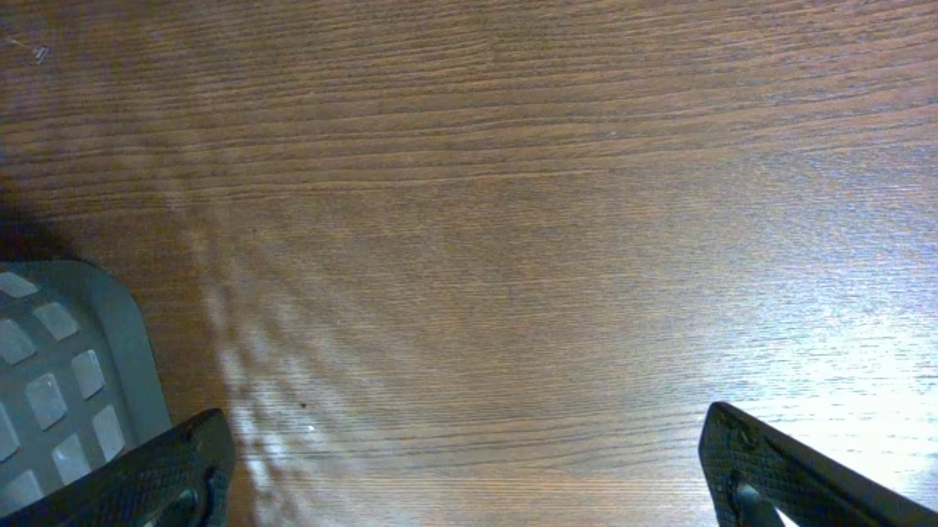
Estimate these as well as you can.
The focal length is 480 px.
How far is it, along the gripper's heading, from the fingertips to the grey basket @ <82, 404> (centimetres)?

9.8 centimetres.

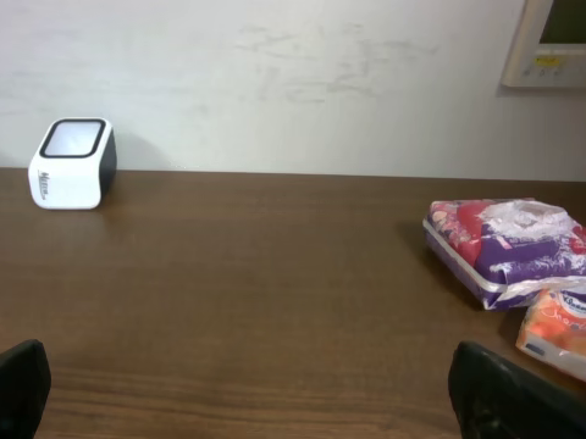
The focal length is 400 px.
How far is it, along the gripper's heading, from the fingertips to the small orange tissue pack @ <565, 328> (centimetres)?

17.3 centimetres.

